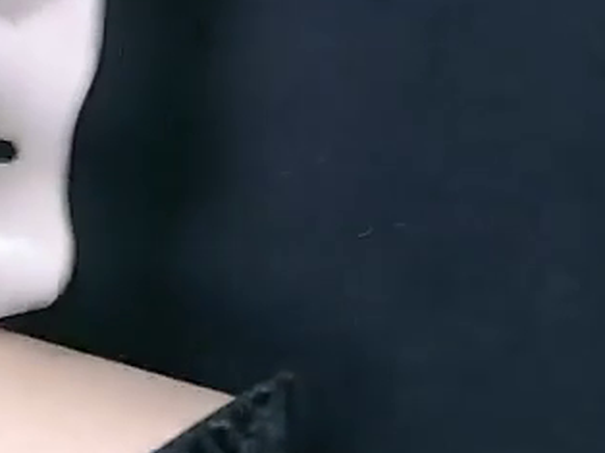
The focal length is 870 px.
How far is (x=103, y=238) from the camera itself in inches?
9.71

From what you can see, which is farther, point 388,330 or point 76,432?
point 388,330

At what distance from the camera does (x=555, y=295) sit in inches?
9.34

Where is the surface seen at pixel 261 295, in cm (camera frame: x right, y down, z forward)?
(-1.2, 1.9, 24.4)

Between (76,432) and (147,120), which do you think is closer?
(76,432)

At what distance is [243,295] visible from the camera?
0.801ft

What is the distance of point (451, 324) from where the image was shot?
0.787 feet

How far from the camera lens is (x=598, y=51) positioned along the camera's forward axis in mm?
234

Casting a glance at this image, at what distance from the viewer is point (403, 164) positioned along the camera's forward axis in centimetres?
23.9

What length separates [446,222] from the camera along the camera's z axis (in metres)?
0.239

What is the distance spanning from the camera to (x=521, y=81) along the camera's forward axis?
0.775ft

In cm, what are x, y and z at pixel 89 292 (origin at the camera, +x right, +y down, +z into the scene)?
(-5.9, 1.8, 24.7)

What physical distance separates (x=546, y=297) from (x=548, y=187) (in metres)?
0.030

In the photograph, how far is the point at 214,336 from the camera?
24.5 centimetres

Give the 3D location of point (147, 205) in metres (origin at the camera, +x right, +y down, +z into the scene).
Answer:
(-0.043, -0.006, 0.245)

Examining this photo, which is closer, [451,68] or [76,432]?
[76,432]

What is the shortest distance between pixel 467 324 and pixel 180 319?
8.0cm

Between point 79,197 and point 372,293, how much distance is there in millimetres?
85

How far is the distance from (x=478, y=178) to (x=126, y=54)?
4.00 inches

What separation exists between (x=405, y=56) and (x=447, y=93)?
0.015m

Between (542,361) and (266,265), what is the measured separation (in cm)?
8.1
